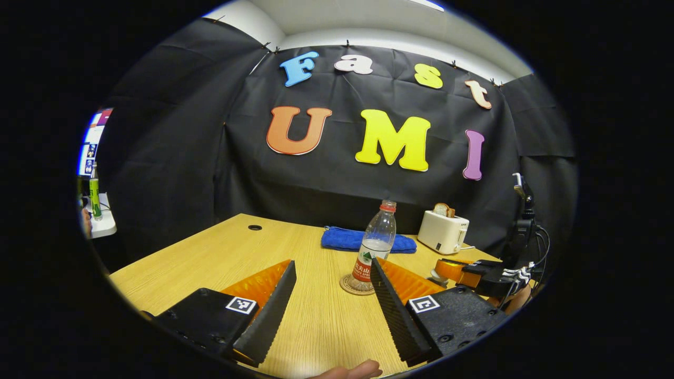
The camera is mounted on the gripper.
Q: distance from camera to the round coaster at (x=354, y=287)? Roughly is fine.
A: Roughly 281 millimetres
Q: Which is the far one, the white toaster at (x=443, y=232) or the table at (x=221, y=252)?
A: The white toaster
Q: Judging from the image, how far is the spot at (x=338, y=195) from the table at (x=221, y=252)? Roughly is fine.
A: Roughly 483 millimetres
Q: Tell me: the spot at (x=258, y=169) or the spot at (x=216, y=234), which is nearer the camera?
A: The spot at (x=216, y=234)
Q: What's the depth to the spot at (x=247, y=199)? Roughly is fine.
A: Roughly 704 millimetres
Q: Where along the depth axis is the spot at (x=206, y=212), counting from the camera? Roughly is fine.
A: Roughly 608 millimetres
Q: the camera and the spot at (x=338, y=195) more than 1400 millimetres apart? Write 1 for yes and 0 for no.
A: 0
